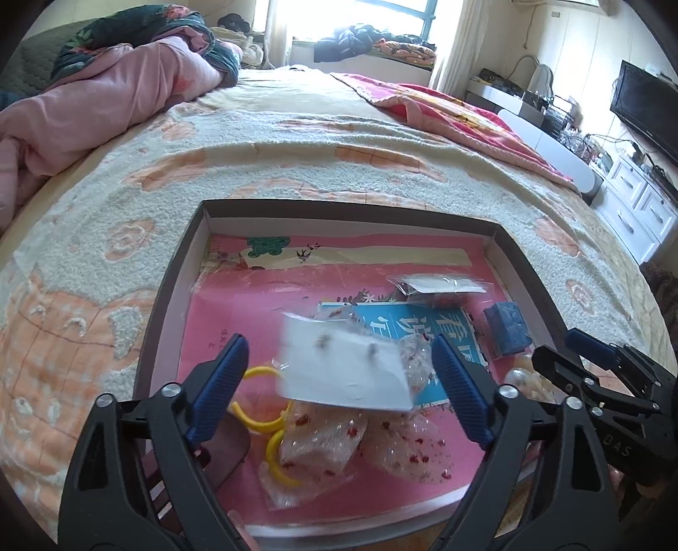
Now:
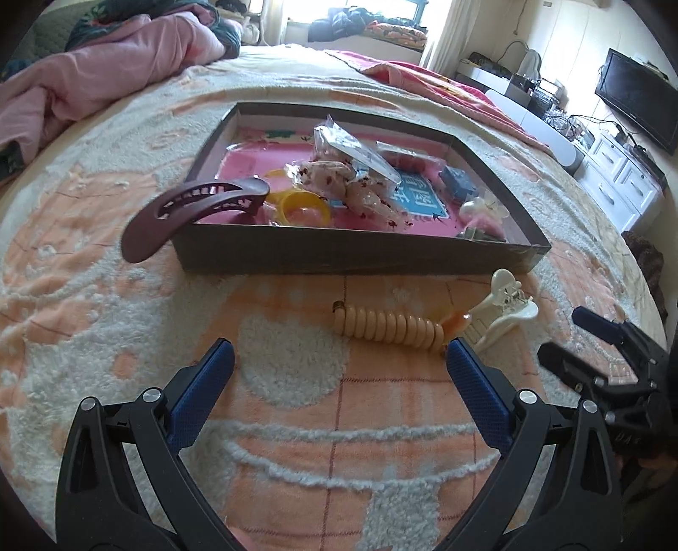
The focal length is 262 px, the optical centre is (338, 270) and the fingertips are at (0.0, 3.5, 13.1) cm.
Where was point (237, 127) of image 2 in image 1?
[209, 236]
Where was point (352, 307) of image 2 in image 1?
out of view
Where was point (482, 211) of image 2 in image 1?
[533, 388]
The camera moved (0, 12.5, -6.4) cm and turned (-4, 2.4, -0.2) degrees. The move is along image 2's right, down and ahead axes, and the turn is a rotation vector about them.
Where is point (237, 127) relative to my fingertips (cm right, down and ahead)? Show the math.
Match in image 1: (209, 236)
Lens distortion: too large to triangulate
Depth ≈ 26.1 cm
Right of the camera ≈ -11.9 cm
Down from the camera ≈ -16.9 cm
Offset = (right, down, depth) - fingertips = (-11.9, -16.9, 26.1) - (0.0, 3.5, 13.1) = (-11.9, -20.4, 13.0) cm
Between the fingers? no
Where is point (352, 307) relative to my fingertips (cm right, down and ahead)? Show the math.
Match in image 1: out of view, so can't triangulate
Depth ≈ 13.3 cm
Right of the camera = (x - centre x) · depth / focal length = (352 - 338) · 13.3 / 262 = 0.7 cm
Down from the camera = (y - centre y) · depth / focal length = (307 - 270) · 13.3 / 262 = 1.9 cm
Offset = (right, down, depth) - fingertips = (0.7, 1.9, 13.3) - (0.0, 3.5, 13.1) = (0.7, -1.6, 0.2) cm
Between the fingers? maybe
